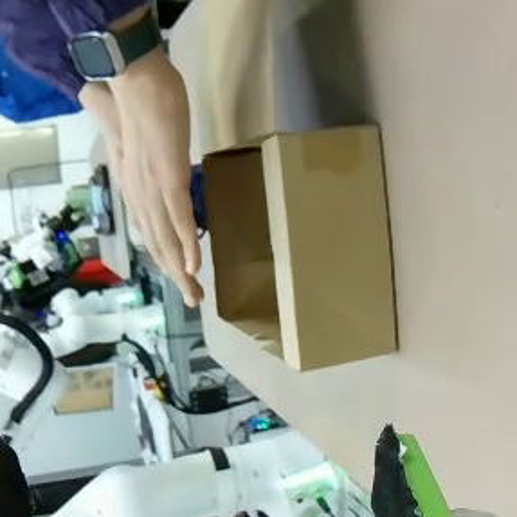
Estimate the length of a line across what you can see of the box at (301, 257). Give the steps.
Real span ≈ 17.7 cm
Opposite edges: (289, 134), (312, 367)
Span in the image = √((312 − 289)² + (367 − 134)²) = 234 px
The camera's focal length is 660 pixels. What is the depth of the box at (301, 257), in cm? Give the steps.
Depth = focal length × real span / span in the image = 660 × 17.7 / 234 = 49.9 cm
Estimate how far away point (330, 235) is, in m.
0.487
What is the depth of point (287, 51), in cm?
64.8
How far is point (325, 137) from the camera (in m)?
0.480
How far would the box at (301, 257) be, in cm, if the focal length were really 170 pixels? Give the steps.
Depth = focal length × real span / span in the image = 170 × 17.7 / 234 = 12.9 cm
